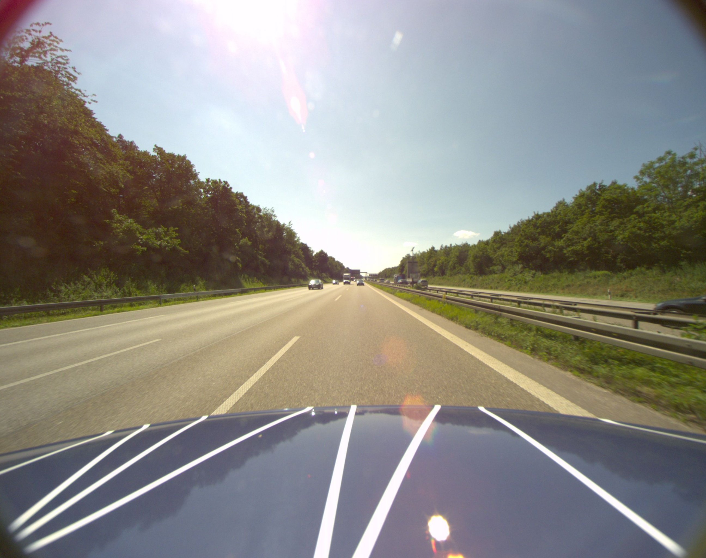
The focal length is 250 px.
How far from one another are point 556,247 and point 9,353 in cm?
4969

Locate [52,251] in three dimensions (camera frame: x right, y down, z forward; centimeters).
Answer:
(-2151, -219, 1764)

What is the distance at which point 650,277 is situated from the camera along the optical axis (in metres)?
24.5

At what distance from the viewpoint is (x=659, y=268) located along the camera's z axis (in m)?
24.9

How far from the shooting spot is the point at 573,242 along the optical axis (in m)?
34.9

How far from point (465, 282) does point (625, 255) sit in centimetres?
3392

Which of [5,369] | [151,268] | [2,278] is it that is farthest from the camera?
[151,268]

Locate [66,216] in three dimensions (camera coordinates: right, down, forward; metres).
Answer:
(-22.45, -5.06, 19.33)

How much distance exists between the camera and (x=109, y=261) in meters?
21.2

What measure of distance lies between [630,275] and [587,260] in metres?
8.37

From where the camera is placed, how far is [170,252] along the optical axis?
983 inches

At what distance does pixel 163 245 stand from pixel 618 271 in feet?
164

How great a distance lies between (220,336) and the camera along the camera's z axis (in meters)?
7.70

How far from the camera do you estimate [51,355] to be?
5.98 m

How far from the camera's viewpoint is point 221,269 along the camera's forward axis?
1394 inches

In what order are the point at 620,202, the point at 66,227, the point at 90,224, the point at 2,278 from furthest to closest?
the point at 620,202 → the point at 90,224 → the point at 66,227 → the point at 2,278

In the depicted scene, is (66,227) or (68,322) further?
(66,227)

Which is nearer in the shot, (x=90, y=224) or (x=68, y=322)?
(x=68, y=322)

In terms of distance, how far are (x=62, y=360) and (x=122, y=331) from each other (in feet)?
11.6

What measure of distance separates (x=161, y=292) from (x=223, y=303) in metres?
7.15

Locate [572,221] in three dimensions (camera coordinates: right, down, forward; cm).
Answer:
(3495, -966, 3981)

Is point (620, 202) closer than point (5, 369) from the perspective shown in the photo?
No

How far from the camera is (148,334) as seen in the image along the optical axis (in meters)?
8.27
